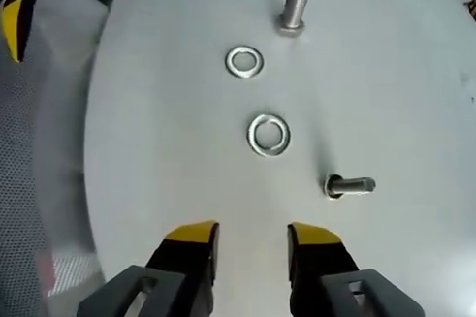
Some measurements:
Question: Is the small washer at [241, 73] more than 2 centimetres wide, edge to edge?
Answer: Yes.

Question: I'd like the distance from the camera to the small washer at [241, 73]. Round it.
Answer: 7 inches.

